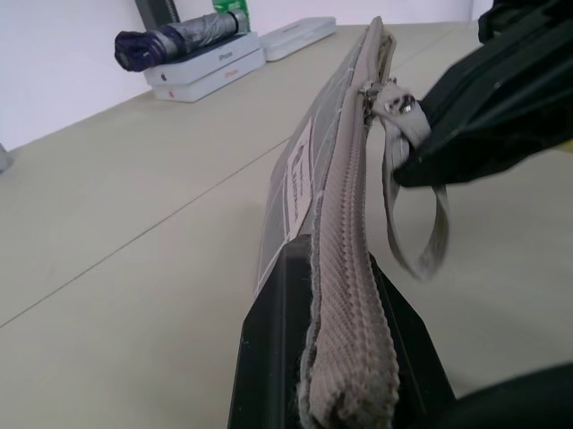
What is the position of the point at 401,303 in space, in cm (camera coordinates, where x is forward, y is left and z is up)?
(6.7, -2.2, -1.6)

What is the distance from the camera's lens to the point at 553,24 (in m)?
0.08

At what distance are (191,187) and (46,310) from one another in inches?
5.80

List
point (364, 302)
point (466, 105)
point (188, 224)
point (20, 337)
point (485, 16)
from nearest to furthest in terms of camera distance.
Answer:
1. point (364, 302)
2. point (466, 105)
3. point (485, 16)
4. point (20, 337)
5. point (188, 224)

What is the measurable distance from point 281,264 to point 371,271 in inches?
0.70

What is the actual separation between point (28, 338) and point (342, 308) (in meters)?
0.23

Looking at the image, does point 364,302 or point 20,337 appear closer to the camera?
point 364,302

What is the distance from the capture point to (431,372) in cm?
5.9

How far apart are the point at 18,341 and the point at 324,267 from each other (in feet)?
0.76

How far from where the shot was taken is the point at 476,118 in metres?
0.08

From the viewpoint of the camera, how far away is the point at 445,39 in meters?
0.53

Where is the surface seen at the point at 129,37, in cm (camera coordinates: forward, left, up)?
(48.5, 21.7, 24.9)

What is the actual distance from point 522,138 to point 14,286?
0.32 meters

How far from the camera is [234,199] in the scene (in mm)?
292

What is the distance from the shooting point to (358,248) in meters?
0.07

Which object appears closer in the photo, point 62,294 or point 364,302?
point 364,302

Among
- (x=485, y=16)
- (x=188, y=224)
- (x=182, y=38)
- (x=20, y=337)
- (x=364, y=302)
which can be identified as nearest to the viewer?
(x=364, y=302)

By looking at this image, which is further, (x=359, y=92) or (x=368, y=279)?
(x=359, y=92)

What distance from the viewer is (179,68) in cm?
50.5

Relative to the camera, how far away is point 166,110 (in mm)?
526

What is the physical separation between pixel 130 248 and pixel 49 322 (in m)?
0.07

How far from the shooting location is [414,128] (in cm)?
9.0

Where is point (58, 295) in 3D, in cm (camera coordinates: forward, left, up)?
(23.8, 15.4, -5.3)
